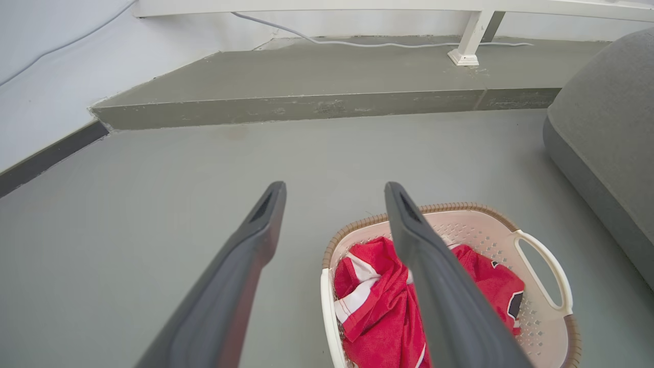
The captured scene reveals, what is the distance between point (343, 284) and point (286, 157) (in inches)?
12.52

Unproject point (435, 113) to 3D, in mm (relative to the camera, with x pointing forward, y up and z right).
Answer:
(684, 171, 304)

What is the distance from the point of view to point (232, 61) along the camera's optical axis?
2.310 feet

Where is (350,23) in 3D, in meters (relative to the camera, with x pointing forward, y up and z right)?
(0.815, 0.505, 0.084)

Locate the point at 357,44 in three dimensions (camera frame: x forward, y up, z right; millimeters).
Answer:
(785, 418, 103)

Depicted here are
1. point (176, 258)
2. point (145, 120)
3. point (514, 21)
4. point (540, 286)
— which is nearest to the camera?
point (540, 286)

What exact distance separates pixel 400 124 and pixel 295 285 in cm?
46.8

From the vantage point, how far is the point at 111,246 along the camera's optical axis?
44.2 cm

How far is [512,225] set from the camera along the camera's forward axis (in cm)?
33.3

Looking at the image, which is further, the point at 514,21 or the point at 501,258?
the point at 514,21

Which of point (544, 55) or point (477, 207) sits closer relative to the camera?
point (477, 207)

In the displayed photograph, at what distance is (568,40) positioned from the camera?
876 mm

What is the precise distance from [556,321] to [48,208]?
0.870m

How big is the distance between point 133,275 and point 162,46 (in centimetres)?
54.2

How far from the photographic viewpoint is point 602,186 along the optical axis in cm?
43.1

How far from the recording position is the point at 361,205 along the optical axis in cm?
50.8

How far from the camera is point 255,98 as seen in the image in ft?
1.961

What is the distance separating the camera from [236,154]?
0.582 metres

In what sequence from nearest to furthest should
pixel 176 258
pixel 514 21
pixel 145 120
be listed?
pixel 176 258 < pixel 145 120 < pixel 514 21

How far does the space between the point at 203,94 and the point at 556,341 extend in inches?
29.88

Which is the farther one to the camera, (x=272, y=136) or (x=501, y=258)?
(x=272, y=136)

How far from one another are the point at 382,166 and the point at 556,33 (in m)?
0.933

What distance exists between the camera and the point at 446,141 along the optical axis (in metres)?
0.621
